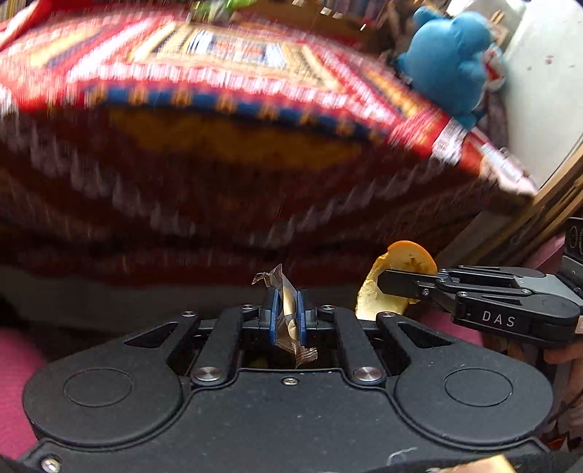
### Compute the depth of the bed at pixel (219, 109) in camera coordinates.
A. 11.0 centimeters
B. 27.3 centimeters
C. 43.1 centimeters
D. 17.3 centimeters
D.

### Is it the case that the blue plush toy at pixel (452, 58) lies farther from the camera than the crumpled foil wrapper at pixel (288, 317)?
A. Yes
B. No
A.

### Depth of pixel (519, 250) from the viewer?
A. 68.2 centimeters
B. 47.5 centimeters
B.

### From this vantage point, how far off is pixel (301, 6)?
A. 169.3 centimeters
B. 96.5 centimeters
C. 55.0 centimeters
C.

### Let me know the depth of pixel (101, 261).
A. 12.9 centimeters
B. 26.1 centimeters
B.

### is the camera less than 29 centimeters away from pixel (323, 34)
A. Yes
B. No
B.

